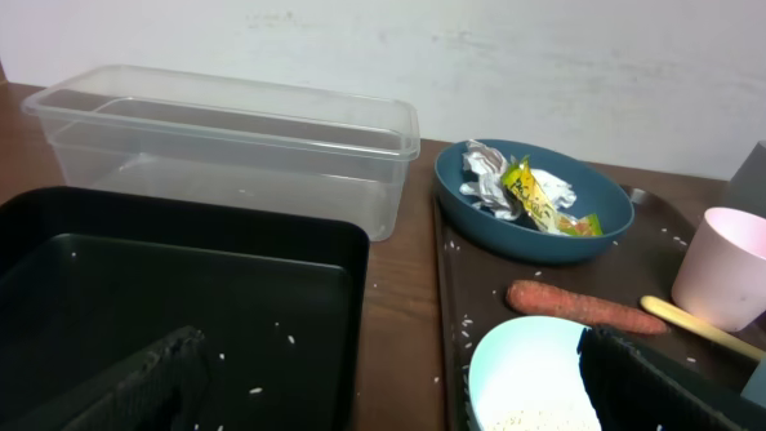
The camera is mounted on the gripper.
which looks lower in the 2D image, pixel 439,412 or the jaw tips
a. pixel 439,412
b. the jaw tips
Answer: a
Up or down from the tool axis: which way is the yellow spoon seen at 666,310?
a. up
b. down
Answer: b
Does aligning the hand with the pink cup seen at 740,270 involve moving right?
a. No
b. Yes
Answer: b
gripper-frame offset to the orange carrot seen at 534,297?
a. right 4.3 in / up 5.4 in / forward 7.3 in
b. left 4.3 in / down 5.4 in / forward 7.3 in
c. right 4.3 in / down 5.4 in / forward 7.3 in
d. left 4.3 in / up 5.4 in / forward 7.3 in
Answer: c
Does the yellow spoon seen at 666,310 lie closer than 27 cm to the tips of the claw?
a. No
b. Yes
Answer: a
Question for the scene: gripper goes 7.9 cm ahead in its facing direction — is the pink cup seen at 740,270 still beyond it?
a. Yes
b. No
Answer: a
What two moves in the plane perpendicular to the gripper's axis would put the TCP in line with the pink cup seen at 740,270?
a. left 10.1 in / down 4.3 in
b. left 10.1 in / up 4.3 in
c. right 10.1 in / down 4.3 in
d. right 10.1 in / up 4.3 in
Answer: c
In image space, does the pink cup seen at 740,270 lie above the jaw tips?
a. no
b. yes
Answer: b
